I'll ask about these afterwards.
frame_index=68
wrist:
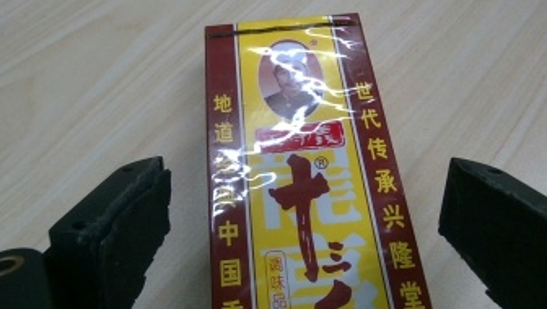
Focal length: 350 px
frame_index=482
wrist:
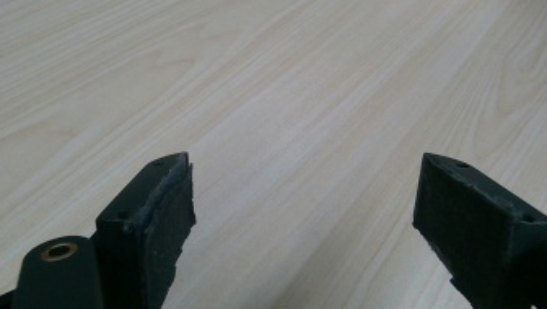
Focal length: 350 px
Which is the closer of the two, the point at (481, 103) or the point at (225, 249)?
the point at (225, 249)
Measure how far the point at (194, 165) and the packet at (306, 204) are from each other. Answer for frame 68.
Approximately 5 cm.
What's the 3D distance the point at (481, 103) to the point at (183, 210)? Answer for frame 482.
21 cm or so.
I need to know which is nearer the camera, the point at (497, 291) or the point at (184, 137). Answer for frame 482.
The point at (497, 291), I think.
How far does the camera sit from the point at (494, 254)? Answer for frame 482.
7 cm.
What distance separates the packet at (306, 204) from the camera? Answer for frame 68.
Depth: 10 cm.
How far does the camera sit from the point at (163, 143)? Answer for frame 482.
Estimated at 19 cm.
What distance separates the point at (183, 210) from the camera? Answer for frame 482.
It's roughly 9 cm from the lens.
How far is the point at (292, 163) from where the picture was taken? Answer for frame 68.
Roughly 11 cm.
